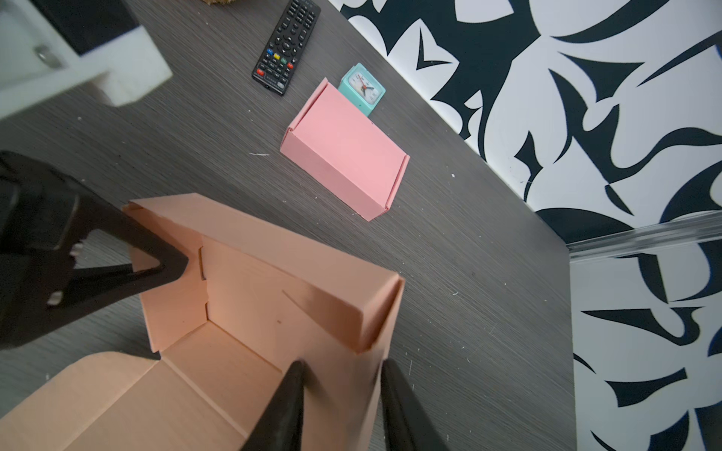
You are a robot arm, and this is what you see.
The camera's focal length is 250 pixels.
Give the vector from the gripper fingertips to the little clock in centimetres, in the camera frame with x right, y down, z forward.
(2.4, -24.9, 28.9)

